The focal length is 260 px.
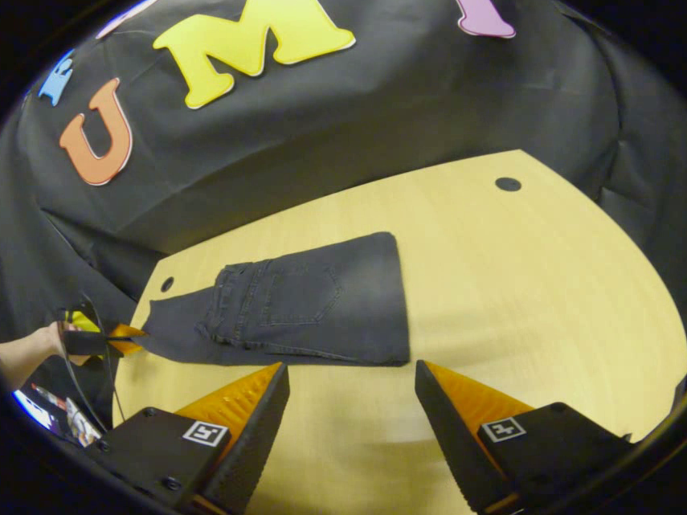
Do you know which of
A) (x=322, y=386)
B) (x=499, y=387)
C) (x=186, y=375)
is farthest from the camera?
(x=186, y=375)

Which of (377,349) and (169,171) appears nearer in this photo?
(377,349)

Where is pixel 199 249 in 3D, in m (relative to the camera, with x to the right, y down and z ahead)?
(-0.419, -0.028, 0.668)

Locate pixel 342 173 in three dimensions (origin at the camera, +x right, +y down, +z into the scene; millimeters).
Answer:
(-2, -212, 542)

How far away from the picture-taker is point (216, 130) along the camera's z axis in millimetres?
416

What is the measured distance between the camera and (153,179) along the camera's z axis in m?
0.48

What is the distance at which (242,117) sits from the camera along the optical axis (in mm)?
402

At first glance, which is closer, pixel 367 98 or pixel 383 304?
pixel 383 304

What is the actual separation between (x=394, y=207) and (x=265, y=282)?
291mm

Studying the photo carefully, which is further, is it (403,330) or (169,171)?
(169,171)

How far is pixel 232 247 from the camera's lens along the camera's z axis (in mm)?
604

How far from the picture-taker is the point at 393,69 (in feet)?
1.14

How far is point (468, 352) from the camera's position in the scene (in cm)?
25.7

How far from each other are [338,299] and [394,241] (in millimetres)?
138

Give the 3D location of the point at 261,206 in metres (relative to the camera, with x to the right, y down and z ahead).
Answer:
(-0.200, -0.143, 0.596)

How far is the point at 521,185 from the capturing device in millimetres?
424

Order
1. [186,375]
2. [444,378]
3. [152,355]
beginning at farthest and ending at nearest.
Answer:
[152,355] → [186,375] → [444,378]

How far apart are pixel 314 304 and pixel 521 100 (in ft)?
2.21

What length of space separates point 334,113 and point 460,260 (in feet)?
1.23

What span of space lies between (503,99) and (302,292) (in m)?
0.62

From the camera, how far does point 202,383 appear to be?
0.34 meters

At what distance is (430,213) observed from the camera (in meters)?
0.45

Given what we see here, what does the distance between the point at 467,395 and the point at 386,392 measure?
7.44 inches
